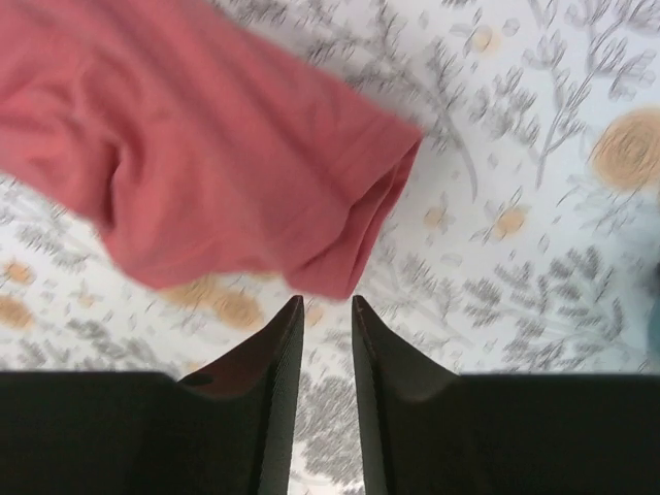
<question>Which would the camera see as farther away: the surface at (143, 331) or the surface at (142, 210)?</question>
<answer>the surface at (143, 331)</answer>
<question>Compare the depth of the surface at (389, 188) and the surface at (306, 343); which is closer to the camera?</question>
<answer>the surface at (389, 188)</answer>
<question>Determine whether the surface at (257, 471) or the surface at (473, 26) is closer to the camera.</question>
<answer>the surface at (257, 471)</answer>
<question>What's the z-distance of the surface at (222, 351) from the camera in centimetres?</question>
<answer>28.5 cm</answer>
<question>Now find how far the surface at (257, 471) is from the surface at (143, 331). (in centimetres)</question>
<answer>25.1 cm</answer>
